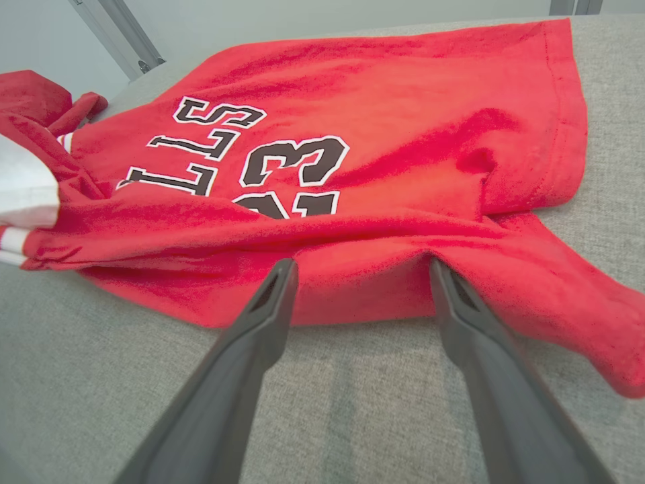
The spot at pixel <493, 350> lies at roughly 0.07 m from the camera.
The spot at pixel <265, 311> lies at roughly 0.09 m from the camera.
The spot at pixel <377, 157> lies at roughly 0.20 m from the camera.
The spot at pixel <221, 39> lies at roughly 0.81 m from the camera.
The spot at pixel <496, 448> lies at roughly 0.06 m from the camera.
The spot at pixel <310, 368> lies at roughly 0.16 m from the camera.
